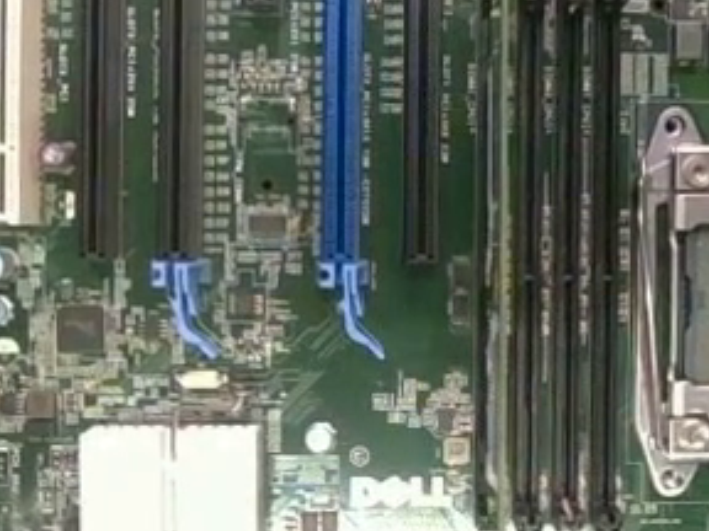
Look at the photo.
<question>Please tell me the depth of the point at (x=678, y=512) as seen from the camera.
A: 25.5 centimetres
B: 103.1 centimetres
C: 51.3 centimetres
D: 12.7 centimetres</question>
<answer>A: 25.5 centimetres</answer>
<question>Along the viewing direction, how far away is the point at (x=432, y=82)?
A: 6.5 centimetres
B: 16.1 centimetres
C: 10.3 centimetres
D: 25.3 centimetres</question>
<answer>D: 25.3 centimetres</answer>
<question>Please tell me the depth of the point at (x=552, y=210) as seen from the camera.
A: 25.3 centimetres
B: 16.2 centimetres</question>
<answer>A: 25.3 centimetres</answer>
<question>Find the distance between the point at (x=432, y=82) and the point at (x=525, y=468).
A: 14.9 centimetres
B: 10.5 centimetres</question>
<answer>B: 10.5 centimetres</answer>
